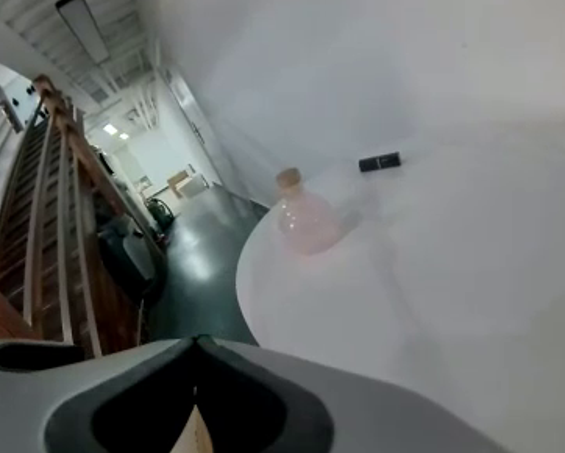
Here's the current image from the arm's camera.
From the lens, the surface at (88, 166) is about 165.3 centimeters away.
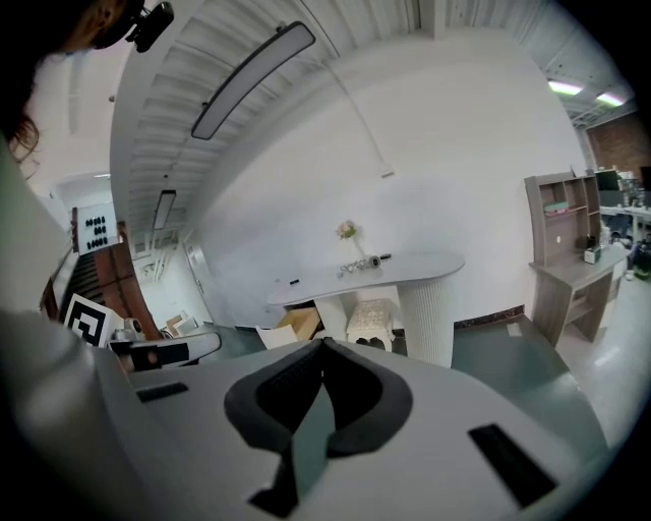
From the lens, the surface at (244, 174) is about 147.2 centimeters away.
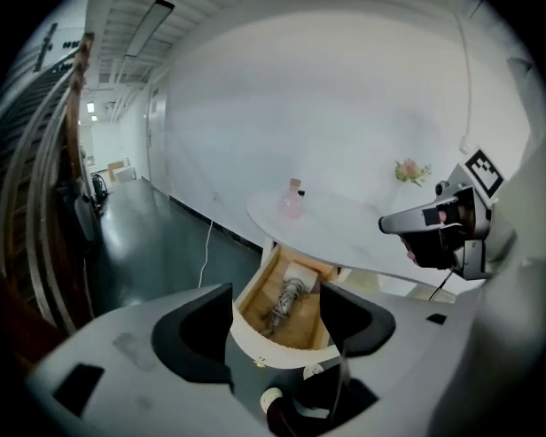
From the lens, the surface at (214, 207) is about 135.5 centimeters away.
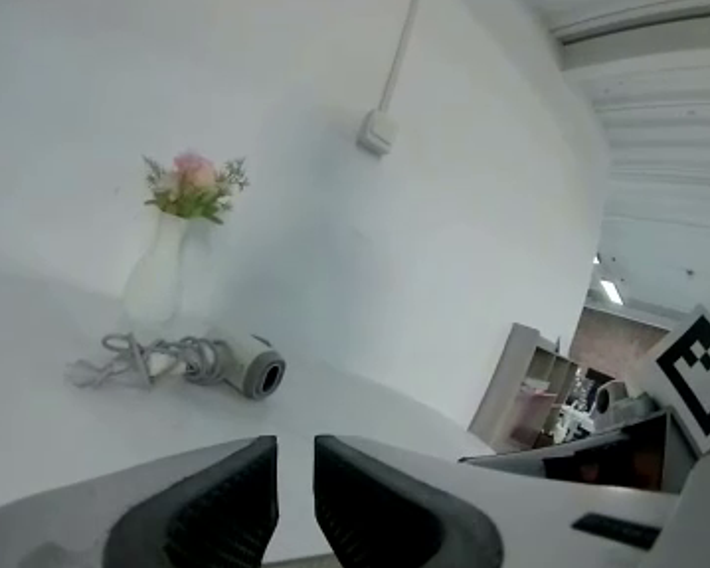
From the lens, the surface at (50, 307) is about 31.2 centimeters away.
